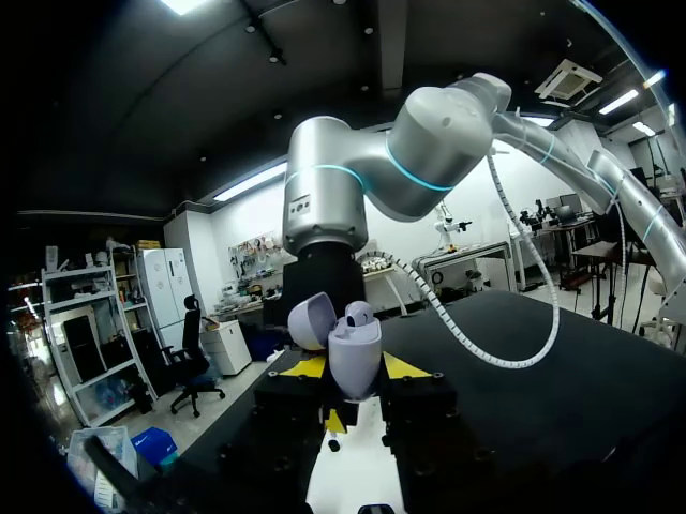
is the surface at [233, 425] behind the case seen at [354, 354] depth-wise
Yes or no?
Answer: yes
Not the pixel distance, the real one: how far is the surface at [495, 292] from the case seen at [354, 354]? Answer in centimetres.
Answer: That's roughly 64.6 centimetres.
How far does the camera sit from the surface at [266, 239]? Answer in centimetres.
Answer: 325.3 centimetres or so.
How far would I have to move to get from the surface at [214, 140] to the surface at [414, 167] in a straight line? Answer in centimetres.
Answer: Estimated: 363.4 centimetres.
